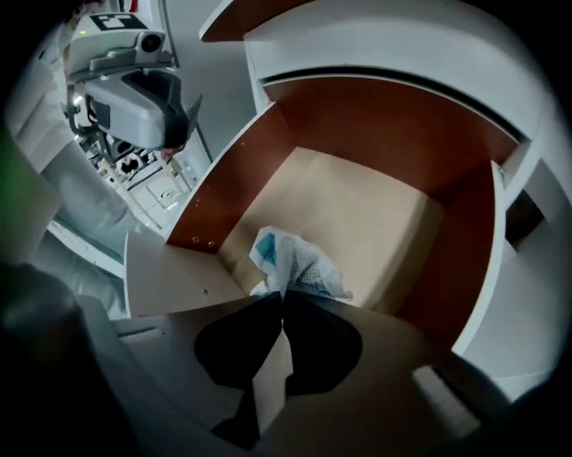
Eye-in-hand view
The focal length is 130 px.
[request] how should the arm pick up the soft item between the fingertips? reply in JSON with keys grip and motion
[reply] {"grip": "pinch a fold of the fabric between both fingertips", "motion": "lift straight up slowly, clear of the side walls"}
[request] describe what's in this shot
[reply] A gripper with dark fingertips is at a crumpled white and blue cloth in an open, brown-sided drawer, with another grey and white device at the upper left.
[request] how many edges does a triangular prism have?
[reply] 9 edges
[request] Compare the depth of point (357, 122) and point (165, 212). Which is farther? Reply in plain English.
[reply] Point (165, 212), it's more distant.
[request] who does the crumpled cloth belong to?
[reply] can't tell from a photo
